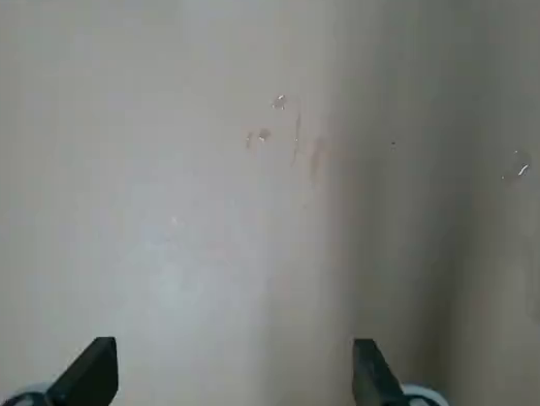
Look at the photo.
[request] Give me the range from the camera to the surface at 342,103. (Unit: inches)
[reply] 23.4 inches.
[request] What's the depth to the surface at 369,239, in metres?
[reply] 0.614 metres.
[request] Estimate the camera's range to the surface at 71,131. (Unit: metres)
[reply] 0.598 metres.
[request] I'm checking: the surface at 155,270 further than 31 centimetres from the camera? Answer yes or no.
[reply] Yes.
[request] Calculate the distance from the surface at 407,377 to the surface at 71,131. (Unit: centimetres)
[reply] 64.8 centimetres.
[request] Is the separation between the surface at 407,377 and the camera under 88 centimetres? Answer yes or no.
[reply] Yes.
